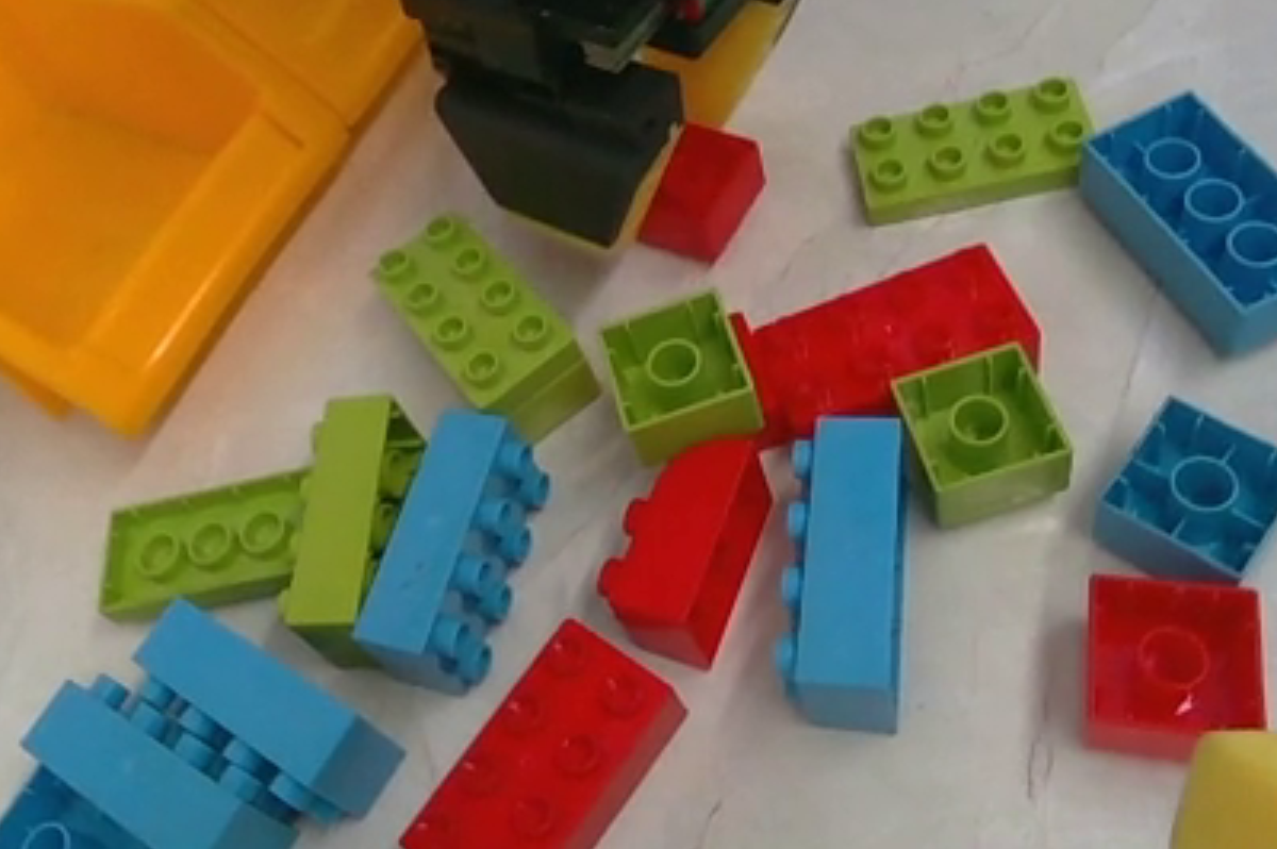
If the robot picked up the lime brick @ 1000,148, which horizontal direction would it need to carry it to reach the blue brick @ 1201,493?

right

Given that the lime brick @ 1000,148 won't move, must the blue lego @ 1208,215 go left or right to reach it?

left

